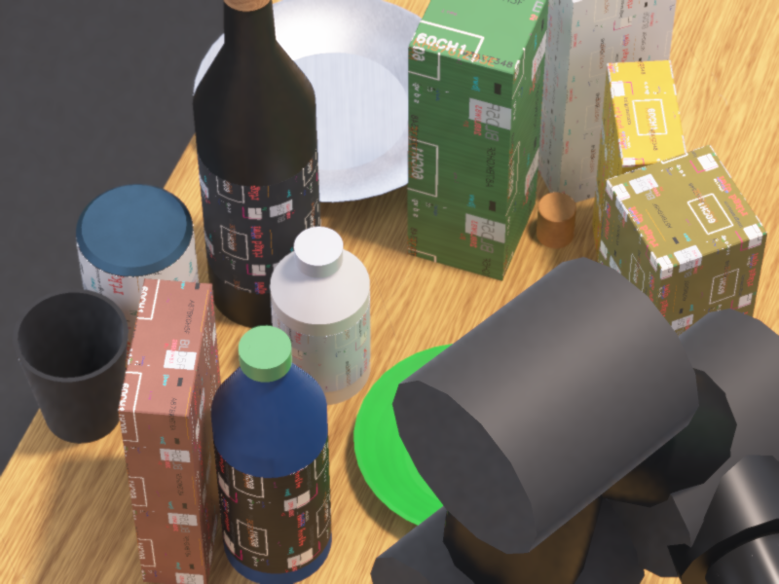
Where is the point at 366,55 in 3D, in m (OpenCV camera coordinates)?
(-0.016, -0.168, 1.936)

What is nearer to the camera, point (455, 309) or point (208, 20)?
point (455, 309)

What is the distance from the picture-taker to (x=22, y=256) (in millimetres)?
2637

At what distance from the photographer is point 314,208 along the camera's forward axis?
1.731 metres

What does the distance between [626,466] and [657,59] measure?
51.1 cm

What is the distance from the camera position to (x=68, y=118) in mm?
2743

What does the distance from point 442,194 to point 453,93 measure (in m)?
0.102

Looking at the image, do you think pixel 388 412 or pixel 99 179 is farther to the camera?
pixel 99 179

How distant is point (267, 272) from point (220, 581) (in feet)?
0.671

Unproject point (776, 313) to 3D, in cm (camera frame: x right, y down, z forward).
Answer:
(25.7, 1.5, 180.4)

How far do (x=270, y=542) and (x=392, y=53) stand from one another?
1.448ft

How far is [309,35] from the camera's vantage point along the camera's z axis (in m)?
1.941

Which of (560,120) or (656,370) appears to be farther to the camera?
(560,120)

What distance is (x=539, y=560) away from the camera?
4.565 feet

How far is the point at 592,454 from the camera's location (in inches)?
50.75

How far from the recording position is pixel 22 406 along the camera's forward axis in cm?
253.2

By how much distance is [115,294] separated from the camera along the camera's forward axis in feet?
5.607

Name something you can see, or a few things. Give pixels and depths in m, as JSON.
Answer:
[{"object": "cup", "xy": [74, 349], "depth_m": 1.747}, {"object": "bottle", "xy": [325, 312], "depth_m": 1.687}]
